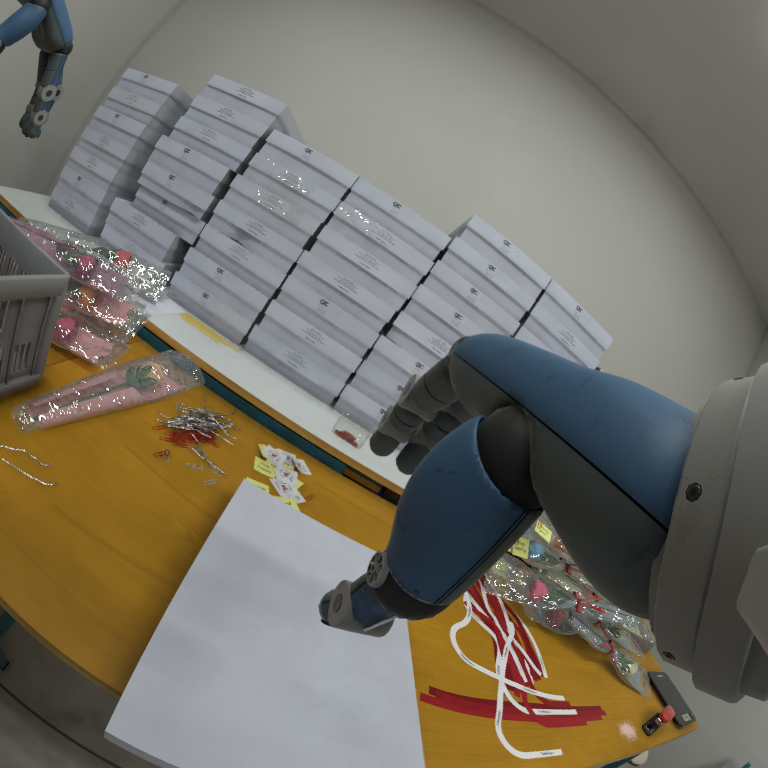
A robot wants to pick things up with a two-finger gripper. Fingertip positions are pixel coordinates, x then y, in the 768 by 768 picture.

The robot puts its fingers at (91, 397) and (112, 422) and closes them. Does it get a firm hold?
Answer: Yes

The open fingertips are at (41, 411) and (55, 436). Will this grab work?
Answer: No

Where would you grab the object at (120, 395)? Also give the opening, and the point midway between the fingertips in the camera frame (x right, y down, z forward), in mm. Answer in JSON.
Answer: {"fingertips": [[82, 398], [104, 425]], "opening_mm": 63, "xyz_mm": [-411, 39, 388]}

